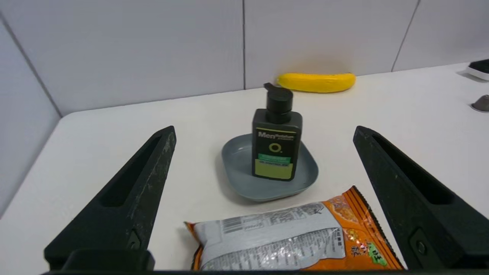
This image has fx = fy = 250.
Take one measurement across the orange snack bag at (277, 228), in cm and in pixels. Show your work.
True size ≈ 21.5 cm
Endpoints: (188, 228), (379, 228)
Size in pixels = 379 − 188 = 191 px
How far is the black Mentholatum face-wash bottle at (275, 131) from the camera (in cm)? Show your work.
True size ≈ 6.1 cm
Endpoints: (252, 129), (301, 134)
Size in pixels = √((301 − 252)² + (134 − 129)²) = 49 px
Depth = focal length × true size ÷ size in pixels = 250 × 6.1 ÷ 49 = 31.1 cm
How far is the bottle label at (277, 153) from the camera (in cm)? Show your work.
True size ≈ 5.2 cm
Endpoints: (253, 152), (293, 154)
Size in pixels = √((293 − 253)² + (154 − 152)²) = 40 px
Depth = focal length × true size ÷ size in pixels = 250 × 5.2 ÷ 40 = 32.5 cm
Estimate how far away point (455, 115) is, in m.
0.488
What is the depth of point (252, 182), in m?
0.360
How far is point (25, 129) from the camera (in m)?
0.411
